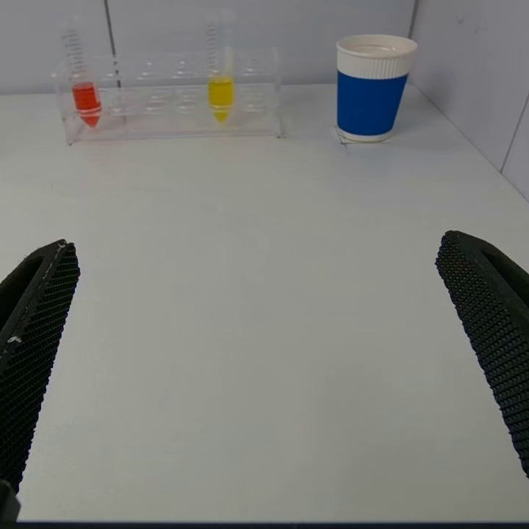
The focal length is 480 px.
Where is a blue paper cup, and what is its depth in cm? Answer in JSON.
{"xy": [375, 56], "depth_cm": 44.1}
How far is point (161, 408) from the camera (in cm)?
25.3
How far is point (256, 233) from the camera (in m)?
0.378
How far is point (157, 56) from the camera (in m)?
0.647
